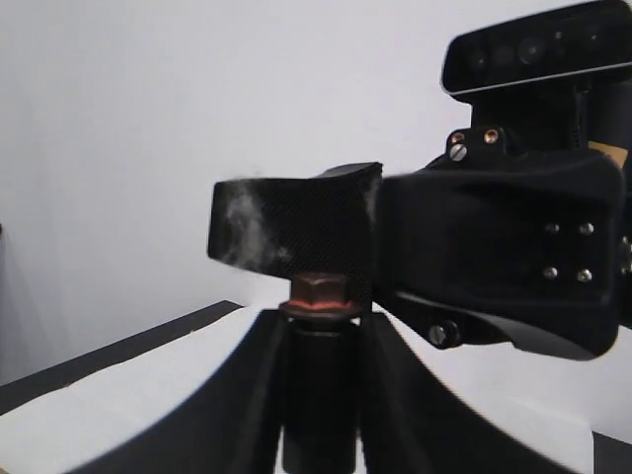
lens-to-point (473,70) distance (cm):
19.4
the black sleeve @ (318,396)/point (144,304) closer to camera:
black sleeve @ (318,396)
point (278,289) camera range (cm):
92.2
